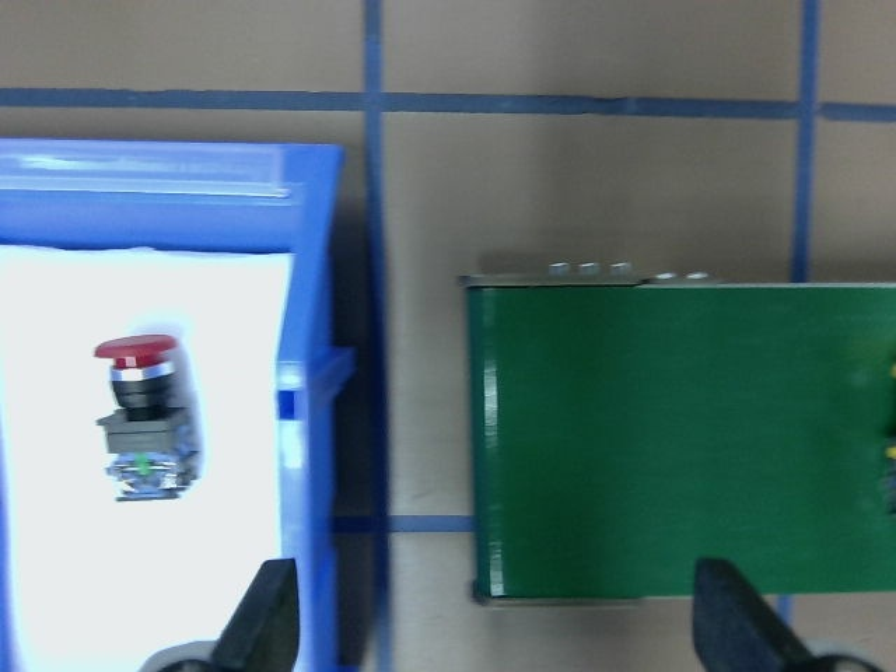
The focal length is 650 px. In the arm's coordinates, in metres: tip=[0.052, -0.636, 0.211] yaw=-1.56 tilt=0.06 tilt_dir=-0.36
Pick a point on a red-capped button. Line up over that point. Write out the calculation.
Red-capped button: at (132, 350)
Where the gripper would land: (473, 443)
Error right in the image ≈ -0.157 m
Error up in the image ≈ 0.048 m
Image right, in the arm's axes = (cos(yaw), sin(yaw)) = (cos(-1.56), sin(-1.56)) = (0.011, -1.000)
Image up, in the arm's axes = (-sin(yaw), cos(yaw)) = (1.000, 0.011)
Move = error right * image right + error up * image up = -0.157 * (0.011, -1.000) + 0.048 * (1.000, 0.011) = (0.046, 0.158) m
Target = tip + move = (0.052, -0.636) + (0.046, 0.158) = (0.098, -0.478) m
Distance to move = sqrt(0.046^2 + 0.158^2) = 0.165 m
Lined up before the move (within 0.02 m)? 0.165 >= 0.02, so no
